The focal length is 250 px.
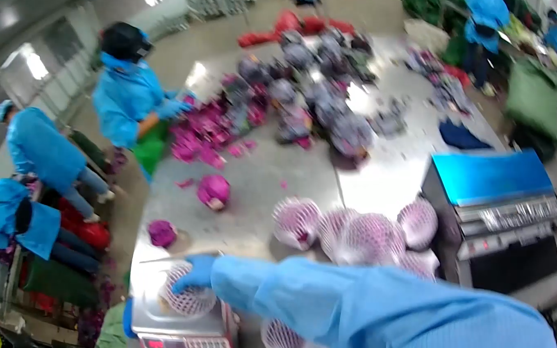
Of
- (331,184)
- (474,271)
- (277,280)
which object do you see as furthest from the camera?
(331,184)

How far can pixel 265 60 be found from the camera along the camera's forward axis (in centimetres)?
119.1

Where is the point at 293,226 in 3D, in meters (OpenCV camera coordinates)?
(0.039, 0.131, 0.621)

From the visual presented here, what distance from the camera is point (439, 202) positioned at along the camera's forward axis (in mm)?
570

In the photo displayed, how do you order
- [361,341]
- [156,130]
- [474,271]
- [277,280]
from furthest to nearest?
[156,130], [474,271], [277,280], [361,341]

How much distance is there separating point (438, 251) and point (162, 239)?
83.4 centimetres

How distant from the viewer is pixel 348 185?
0.843 meters

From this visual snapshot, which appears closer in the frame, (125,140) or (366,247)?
(366,247)

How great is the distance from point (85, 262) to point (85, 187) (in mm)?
715

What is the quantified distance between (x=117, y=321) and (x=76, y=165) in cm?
194.2

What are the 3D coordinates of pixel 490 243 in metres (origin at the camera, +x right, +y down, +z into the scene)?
(0.546, 0.158, 0.456)

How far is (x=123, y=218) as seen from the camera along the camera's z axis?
1.809m

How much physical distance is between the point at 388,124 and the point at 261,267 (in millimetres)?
766

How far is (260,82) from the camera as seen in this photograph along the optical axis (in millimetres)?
1180

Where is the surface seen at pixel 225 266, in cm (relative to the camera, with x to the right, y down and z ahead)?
(-9.1, 15.5, 40.2)

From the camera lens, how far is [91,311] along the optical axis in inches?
53.72

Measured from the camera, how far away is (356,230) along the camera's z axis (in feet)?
1.672

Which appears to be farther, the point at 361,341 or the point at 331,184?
the point at 331,184

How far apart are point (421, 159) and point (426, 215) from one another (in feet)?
1.051

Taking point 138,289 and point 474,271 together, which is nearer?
point 474,271

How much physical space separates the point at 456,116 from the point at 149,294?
130.0 centimetres

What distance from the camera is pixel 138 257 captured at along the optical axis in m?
0.738

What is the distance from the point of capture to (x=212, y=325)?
19.68 inches
